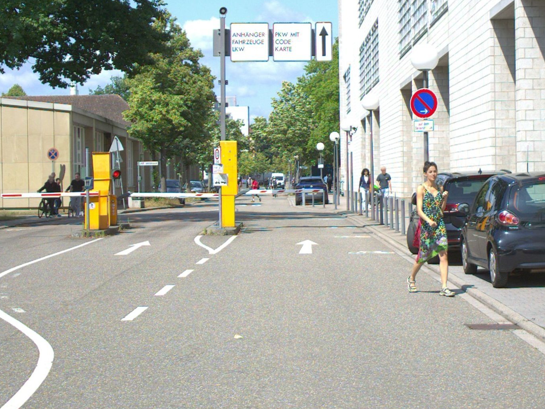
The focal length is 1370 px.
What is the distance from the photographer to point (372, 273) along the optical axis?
20989mm

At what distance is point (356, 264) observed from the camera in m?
23.1

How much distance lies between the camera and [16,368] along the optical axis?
1075cm

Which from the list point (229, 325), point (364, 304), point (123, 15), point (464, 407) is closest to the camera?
point (464, 407)

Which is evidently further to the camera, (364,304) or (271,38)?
(271,38)

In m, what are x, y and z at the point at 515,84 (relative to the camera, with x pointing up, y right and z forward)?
(2.64, 5.41, 30.46)

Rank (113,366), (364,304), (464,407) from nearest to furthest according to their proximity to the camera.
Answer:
(464,407)
(113,366)
(364,304)

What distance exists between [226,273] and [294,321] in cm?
665

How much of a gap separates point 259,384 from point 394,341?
9.38 ft

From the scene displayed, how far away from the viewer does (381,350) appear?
11.9 m

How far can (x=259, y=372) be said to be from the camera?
10.7 metres

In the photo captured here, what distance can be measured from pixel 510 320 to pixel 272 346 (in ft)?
11.1

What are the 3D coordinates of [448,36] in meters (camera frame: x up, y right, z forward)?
(5.05, 5.30, 41.39)

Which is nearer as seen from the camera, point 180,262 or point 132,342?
point 132,342

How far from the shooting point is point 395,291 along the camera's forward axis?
58.6ft

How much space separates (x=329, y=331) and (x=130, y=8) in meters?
36.1

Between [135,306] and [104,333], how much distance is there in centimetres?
270

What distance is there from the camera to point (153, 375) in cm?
1045

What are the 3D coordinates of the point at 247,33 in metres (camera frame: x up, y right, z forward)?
(4.53, -0.68, 36.53)

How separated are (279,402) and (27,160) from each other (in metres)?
56.3

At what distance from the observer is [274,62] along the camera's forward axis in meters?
36.5

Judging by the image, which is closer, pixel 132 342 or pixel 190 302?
pixel 132 342

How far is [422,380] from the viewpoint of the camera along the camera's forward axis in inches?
403
